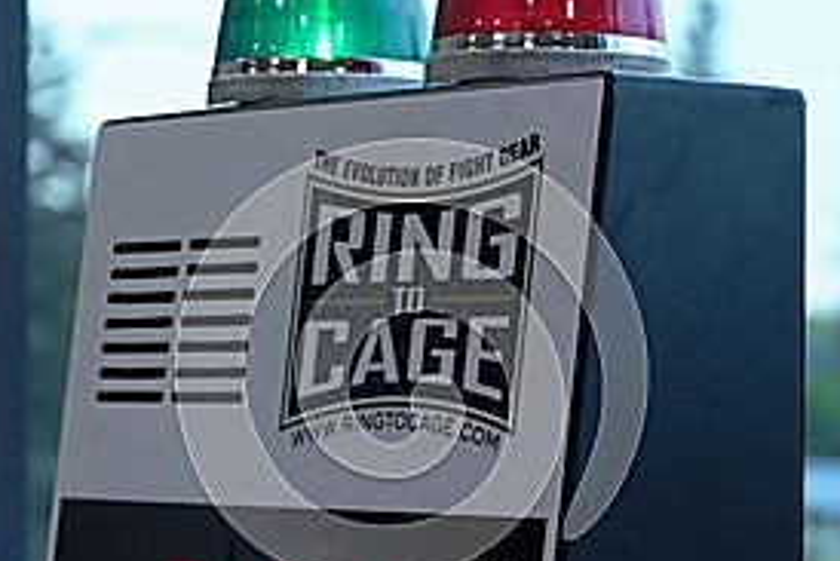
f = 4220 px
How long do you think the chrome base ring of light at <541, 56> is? about 0.07 meters
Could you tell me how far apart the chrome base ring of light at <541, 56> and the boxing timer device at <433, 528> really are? about 0.15 meters
